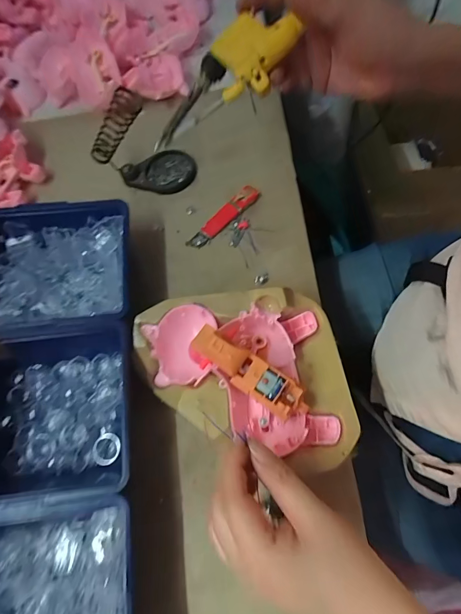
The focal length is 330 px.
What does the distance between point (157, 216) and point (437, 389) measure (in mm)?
362

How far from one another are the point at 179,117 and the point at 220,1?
48.7cm

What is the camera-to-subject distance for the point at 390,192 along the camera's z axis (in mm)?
696

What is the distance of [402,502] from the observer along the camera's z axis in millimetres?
355

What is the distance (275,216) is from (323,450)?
264mm

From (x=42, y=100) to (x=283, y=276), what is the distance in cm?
46.9

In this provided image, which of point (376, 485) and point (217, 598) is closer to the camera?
point (217, 598)

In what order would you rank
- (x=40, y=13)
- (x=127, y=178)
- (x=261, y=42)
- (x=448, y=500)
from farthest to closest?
(x=40, y=13) > (x=127, y=178) > (x=448, y=500) > (x=261, y=42)

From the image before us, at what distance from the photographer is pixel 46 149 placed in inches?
19.61

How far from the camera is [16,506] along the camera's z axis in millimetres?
254

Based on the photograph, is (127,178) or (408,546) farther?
(127,178)

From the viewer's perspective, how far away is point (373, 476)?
0.378m

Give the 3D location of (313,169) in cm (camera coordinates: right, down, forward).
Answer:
(19.9, -33.0, 80.4)

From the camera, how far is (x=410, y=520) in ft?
1.134

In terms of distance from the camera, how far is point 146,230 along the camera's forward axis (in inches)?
16.24

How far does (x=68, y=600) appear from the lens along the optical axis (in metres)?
0.265

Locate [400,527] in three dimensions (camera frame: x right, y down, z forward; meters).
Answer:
(0.176, 0.229, 0.347)

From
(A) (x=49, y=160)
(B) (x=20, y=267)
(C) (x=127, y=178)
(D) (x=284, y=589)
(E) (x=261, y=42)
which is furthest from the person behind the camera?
(A) (x=49, y=160)

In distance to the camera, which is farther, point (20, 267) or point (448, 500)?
point (20, 267)

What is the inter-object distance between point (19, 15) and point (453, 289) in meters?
0.787

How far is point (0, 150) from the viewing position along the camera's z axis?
43.5cm

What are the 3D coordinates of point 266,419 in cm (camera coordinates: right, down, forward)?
(3.1, 9.4, 28.2)

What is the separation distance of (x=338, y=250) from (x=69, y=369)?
742mm
